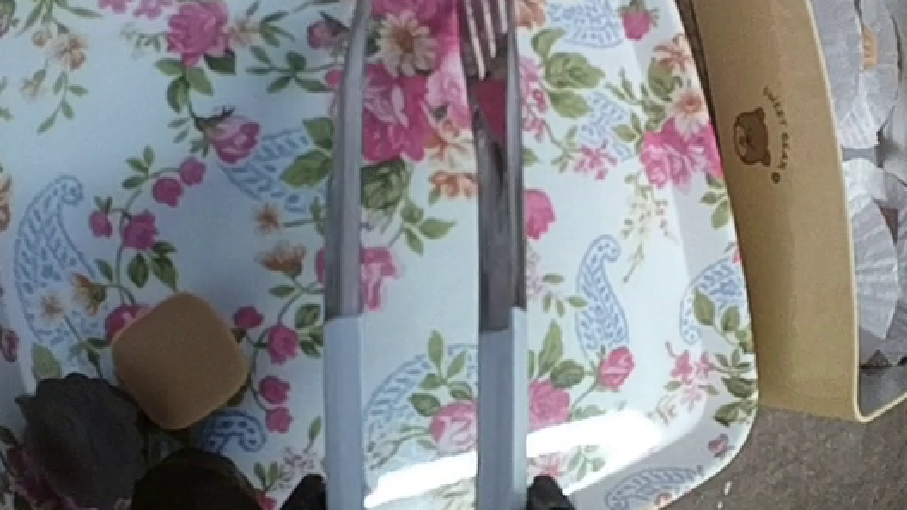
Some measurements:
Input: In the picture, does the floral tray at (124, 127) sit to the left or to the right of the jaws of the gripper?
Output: Left
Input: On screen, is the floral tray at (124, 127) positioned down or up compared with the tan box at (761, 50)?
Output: Down
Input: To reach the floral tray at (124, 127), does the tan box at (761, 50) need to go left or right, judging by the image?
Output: Left
